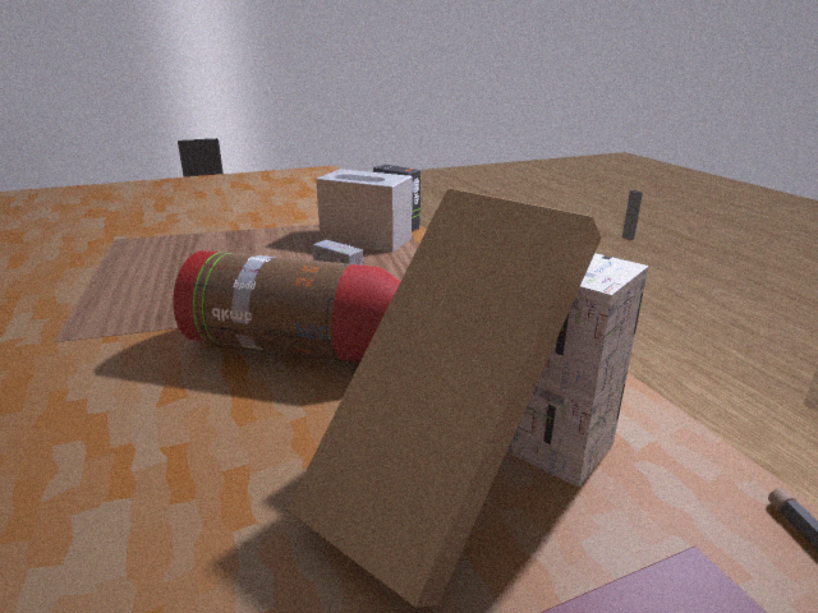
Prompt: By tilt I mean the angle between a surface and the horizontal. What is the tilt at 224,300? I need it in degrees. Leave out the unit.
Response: 66

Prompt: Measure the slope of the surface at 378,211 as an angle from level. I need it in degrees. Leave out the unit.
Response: 90

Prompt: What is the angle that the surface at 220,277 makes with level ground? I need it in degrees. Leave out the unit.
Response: 38

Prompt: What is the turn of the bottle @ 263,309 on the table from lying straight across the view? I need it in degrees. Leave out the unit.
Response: 14

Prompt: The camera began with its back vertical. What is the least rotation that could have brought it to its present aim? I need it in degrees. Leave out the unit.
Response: 26

